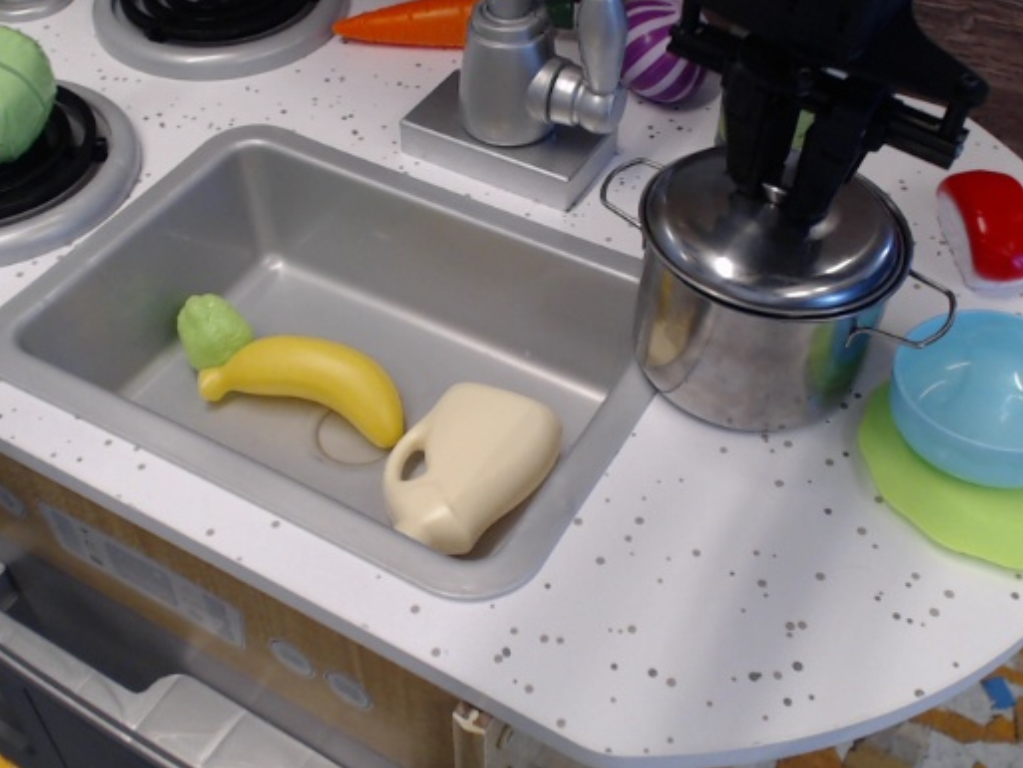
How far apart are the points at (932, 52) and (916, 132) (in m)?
0.02
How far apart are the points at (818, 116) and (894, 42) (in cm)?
3.1
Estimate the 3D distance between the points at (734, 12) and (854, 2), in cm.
4.2
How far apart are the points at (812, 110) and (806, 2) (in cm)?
4.2
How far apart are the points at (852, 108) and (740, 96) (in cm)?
3.7
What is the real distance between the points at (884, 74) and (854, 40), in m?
0.01
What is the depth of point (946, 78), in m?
0.36
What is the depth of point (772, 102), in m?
0.39
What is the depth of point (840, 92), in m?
0.38
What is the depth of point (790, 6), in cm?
36.1
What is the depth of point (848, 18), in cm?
35.2
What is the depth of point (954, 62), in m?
0.36
